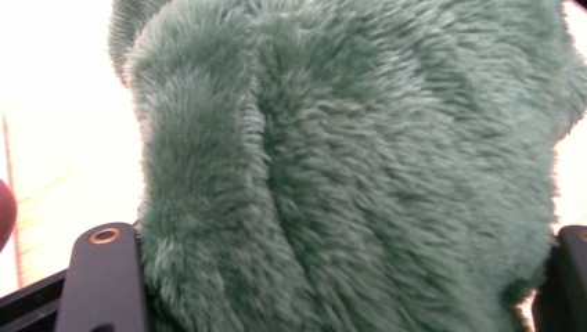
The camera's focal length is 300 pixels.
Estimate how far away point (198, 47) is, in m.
0.066
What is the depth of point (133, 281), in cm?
6.1
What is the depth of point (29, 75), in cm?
20.2
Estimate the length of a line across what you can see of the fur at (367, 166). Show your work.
Actual span ≈ 8.7 cm
Edges: (144, 166), (551, 166)
Span in the image = 551 − 144 = 407 px
